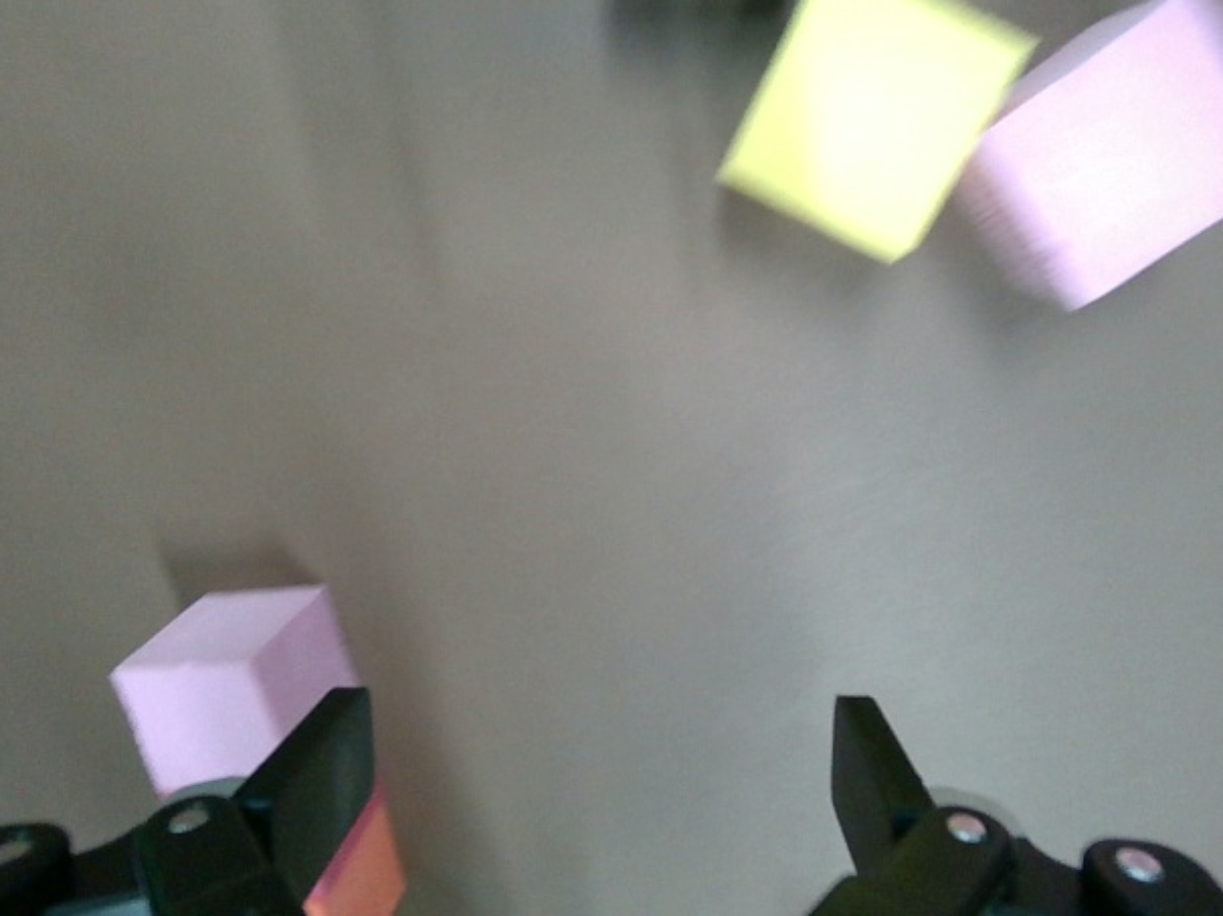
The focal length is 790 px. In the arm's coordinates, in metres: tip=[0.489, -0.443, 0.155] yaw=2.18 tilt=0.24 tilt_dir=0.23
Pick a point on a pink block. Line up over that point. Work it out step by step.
Pink block: at (1139, 136)
Spot straight below the gripper: (662, 470)
Error right in the picture ≈ 0.137 m
Error up in the picture ≈ 0.121 m
Picture right, in the arm's axes = (cos(yaw), sin(yaw)) = (cos(2.18), sin(2.18)) = (-0.572, 0.820)
Picture up, in the arm's axes = (-sin(yaw), cos(yaw)) = (-0.820, -0.572)
Move = error right × picture right + error up × picture up = 0.137 × (-0.572, 0.820) + 0.121 × (-0.820, -0.572) = (-0.178, 0.043) m
New position = tip + move = (0.489, -0.443) + (-0.178, 0.043) = (0.311, -0.400) m
Length of the move = √((-0.178)² + 0.043²) = 0.183 m
Lined up before moving (within 0.02 m)? 0.183 ≥ 0.02, so no
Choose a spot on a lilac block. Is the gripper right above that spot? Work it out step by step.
Lilac block: at (223, 684)
Spot straight below the gripper: (662, 470)
Error right in the picture ≈ -0.165 m
Error up in the picture ≈ -0.069 m
Picture right, in the arm's axes = (cos(yaw), sin(yaw)) = (cos(2.18), sin(2.18)) = (-0.572, 0.820)
Picture up, in the arm's axes = (-sin(yaw), cos(yaw)) = (-0.820, -0.572)
Move = error right × picture right + error up × picture up = -0.165 × (-0.572, 0.820) + (-0.069) × (-0.820, -0.572) = (0.151, -0.096) m
New position = tip + move = (0.489, -0.443) + (0.151, -0.096) = (0.640, -0.539) m
Length of the move = √(0.151² + (-0.096)²) = 0.179 m
Lined up (within 0.02 m)? 0.179 ≥ 0.02, so no
